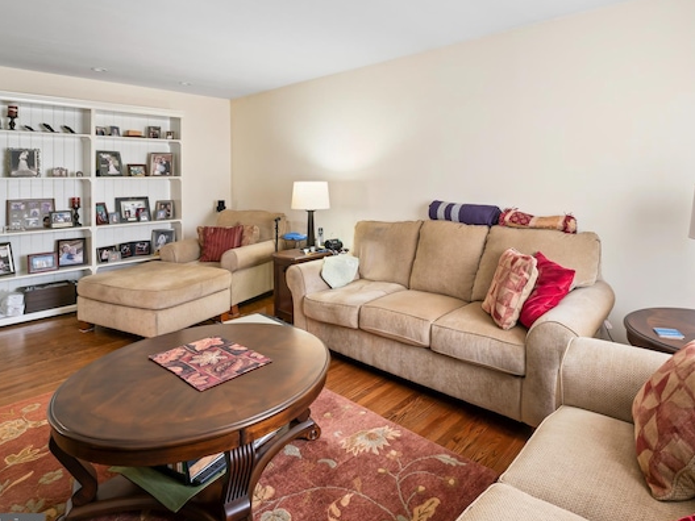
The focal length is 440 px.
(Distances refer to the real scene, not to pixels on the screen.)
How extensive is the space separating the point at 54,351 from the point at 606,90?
4269 mm

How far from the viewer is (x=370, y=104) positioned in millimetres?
3934

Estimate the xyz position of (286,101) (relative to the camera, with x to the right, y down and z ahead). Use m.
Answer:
(-0.65, -1.72, 4.78)

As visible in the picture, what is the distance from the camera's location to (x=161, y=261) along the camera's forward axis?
4545 mm

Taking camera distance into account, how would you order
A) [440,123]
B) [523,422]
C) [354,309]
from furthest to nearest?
[440,123] → [354,309] → [523,422]

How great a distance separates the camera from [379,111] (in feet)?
12.7

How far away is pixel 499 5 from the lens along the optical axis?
8.41 feet

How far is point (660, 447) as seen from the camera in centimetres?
110

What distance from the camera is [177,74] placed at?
168 inches

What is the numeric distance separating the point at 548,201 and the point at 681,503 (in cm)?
218

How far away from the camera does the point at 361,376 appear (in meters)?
2.96

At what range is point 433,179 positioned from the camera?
3542mm

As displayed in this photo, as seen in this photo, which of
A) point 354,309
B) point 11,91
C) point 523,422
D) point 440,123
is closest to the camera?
point 523,422

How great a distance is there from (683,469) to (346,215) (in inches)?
138

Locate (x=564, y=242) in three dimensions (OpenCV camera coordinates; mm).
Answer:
(1359, -112, 2650)

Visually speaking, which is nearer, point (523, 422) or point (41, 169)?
point (523, 422)

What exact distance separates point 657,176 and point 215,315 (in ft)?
11.4

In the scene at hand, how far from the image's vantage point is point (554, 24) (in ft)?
9.08

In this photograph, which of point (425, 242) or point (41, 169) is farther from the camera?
point (41, 169)

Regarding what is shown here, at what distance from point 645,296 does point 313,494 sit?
87.9 inches

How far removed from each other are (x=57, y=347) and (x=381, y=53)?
3451mm

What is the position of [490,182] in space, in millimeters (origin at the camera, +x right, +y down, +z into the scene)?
(1069, -585, 3194)

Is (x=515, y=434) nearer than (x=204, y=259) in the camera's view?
Yes
